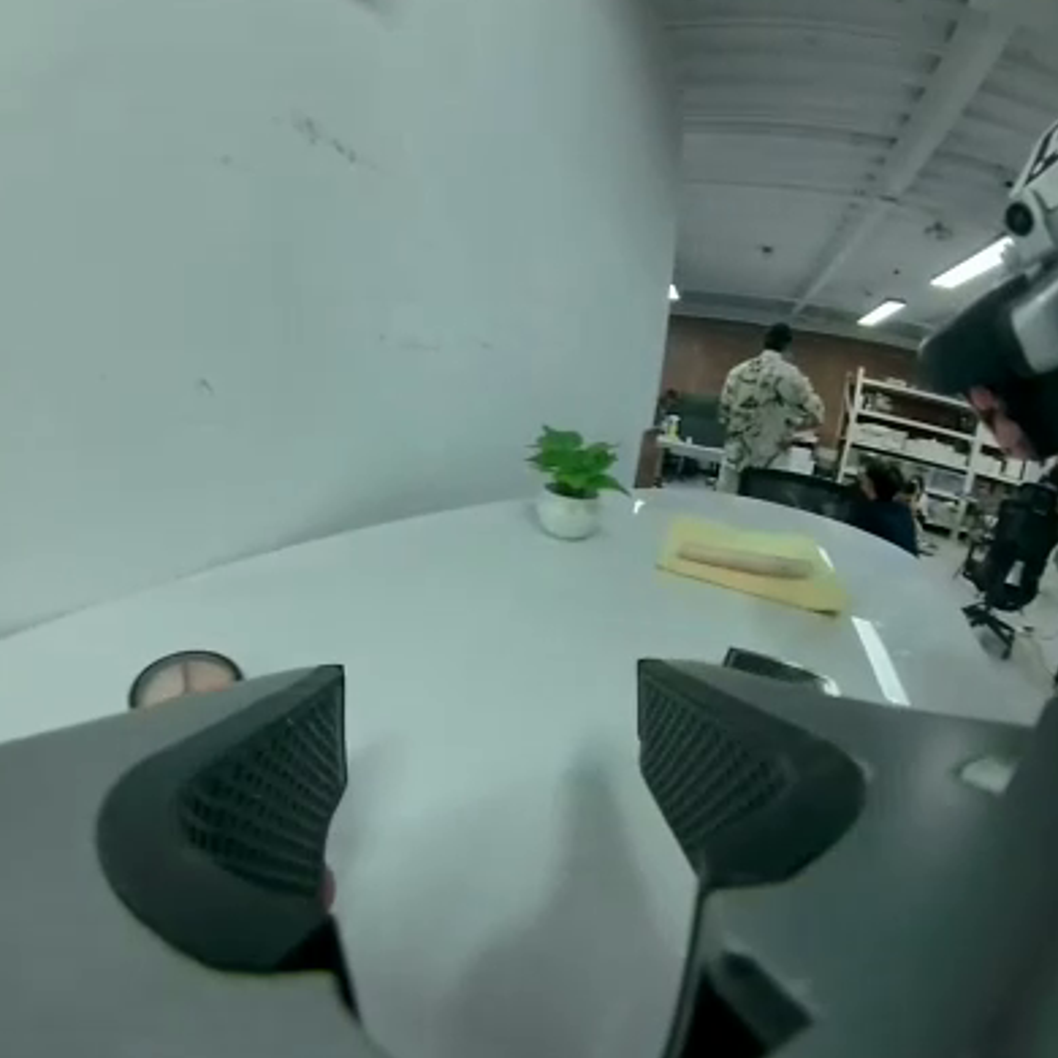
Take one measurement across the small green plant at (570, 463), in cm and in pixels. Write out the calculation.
Actual span ≈ 7.8 cm
Opposite edges: (532, 451), (614, 478)
Span in the image = sqrt((614 - 532)^2 + (478 - 451)^2) = 86 px
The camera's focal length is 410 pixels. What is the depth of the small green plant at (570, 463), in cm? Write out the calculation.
Distance from the camera = focal length * actual span / span in the image = 410 * 7.8 / 86 = 37.2 cm
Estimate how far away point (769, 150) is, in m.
1.906
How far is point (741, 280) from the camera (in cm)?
409.9
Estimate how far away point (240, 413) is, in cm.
24.8
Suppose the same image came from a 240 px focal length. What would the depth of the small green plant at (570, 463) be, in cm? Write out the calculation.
Distance from the camera = focal length * actual span / span in the image = 240 * 7.8 / 86 = 21.8 cm
